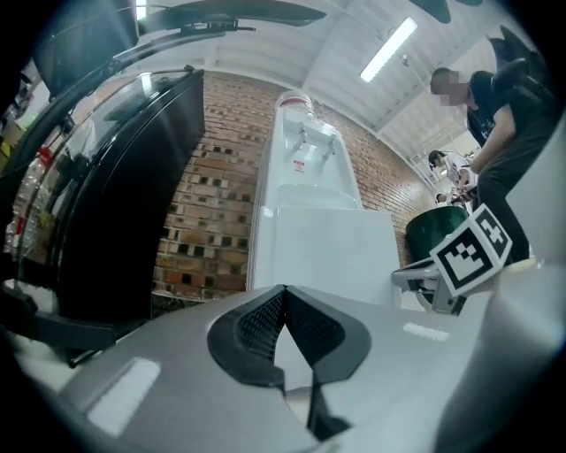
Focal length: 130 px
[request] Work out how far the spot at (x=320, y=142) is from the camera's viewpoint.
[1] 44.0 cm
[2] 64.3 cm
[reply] 1
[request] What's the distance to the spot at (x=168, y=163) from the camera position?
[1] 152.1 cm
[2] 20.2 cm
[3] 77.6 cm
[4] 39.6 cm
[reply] 4
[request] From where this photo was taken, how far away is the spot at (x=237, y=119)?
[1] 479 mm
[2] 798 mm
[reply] 2
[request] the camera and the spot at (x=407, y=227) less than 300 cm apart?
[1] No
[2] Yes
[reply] 2
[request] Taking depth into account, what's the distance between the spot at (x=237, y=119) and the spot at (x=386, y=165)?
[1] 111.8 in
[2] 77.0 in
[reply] 2
